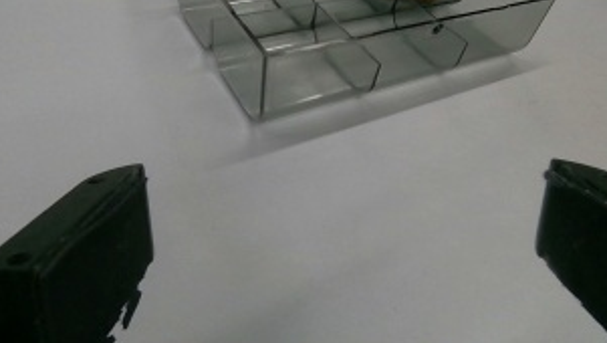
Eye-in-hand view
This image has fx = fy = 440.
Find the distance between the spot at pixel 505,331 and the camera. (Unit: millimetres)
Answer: I'd estimate 155 millimetres.
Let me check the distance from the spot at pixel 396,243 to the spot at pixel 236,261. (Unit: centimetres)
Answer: ~6.2 centimetres
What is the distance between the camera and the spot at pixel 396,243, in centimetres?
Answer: The depth is 17.4 centimetres.
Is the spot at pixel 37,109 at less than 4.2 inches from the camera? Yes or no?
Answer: no
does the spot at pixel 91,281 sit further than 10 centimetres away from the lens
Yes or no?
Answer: no
